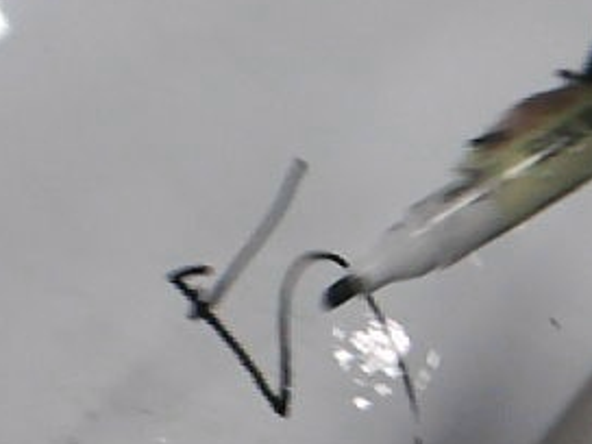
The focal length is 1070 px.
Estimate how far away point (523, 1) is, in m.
0.43
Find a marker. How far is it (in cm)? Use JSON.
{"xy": [560, 138], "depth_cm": 22.0}
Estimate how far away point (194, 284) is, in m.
0.32
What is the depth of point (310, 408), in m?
0.33
